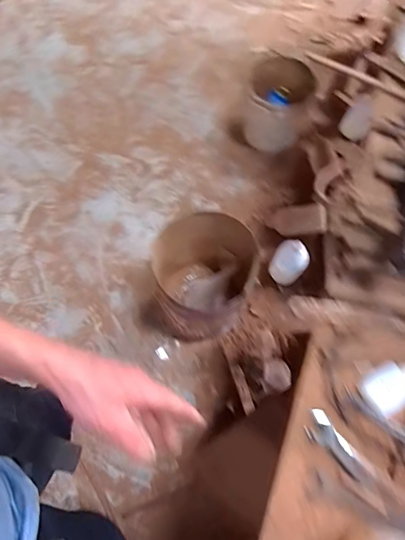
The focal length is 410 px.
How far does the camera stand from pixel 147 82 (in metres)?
1.726

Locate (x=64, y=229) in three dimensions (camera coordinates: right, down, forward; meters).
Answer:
(-0.501, -0.147, 1.487)

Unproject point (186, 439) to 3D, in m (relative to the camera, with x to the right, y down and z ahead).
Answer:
(-0.047, 0.504, 1.209)

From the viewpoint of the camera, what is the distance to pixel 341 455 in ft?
1.925

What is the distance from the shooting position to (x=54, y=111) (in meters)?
1.638

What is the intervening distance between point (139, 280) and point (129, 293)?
2.28 inches

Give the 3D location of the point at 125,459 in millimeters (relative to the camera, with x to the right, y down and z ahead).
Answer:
(-230, 570, 1221)

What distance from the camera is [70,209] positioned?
4.914 ft

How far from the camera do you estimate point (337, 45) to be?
1836 mm

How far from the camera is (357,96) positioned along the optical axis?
162.8 cm

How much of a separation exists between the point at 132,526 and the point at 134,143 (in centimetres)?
130.9

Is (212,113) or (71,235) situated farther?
(212,113)

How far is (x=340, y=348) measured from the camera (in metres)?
0.648

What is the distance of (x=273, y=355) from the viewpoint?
1.286 meters

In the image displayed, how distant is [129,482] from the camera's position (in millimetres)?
1199

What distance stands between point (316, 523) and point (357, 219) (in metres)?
0.472

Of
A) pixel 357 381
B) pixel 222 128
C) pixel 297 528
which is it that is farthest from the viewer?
pixel 222 128

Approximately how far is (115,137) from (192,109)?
1.097 ft

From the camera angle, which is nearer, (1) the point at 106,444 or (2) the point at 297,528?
(2) the point at 297,528

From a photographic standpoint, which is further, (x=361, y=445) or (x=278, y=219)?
(x=278, y=219)

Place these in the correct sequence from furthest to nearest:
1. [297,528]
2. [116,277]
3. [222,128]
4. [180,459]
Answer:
[222,128] > [116,277] > [180,459] > [297,528]

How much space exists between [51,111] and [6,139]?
20.5cm

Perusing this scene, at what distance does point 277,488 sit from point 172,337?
0.815m
